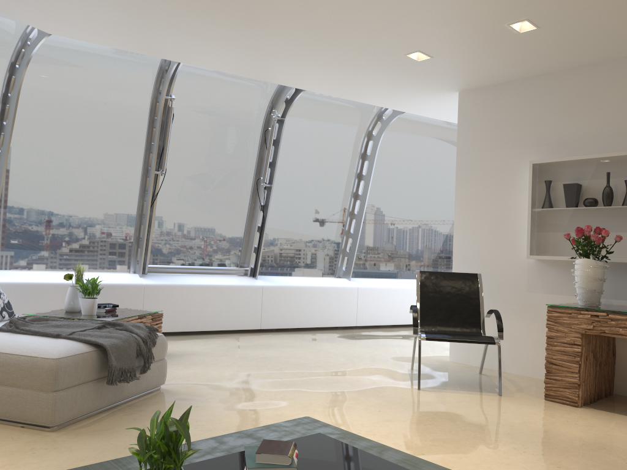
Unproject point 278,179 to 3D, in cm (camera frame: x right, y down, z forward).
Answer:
(-48, -76, 747)

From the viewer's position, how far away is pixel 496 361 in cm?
540

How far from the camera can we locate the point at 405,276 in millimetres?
9079

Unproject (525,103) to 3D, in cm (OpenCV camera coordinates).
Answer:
(208, -130, 534)

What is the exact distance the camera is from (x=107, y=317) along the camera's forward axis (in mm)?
4802

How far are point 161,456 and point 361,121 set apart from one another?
654 cm

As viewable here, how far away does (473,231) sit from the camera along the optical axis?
5661 mm

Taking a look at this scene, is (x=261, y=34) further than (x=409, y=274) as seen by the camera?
No

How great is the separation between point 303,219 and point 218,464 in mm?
5757

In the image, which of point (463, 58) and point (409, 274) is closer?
point (463, 58)

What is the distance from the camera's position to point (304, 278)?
7818mm

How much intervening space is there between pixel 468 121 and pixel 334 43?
1875 mm

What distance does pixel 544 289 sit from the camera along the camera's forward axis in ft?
16.7

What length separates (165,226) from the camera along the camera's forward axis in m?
6.90

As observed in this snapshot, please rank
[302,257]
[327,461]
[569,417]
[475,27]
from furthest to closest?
[302,257]
[475,27]
[569,417]
[327,461]

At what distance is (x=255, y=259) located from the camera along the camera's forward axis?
7596 mm

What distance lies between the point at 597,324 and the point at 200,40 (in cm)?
397

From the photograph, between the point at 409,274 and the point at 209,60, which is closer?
the point at 209,60

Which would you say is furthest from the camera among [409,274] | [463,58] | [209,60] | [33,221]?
[409,274]

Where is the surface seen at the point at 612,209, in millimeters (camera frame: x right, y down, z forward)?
(2504, -213, 4546)

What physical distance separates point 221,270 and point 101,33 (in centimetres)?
343

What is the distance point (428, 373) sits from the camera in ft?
16.8

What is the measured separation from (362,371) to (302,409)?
1441 millimetres
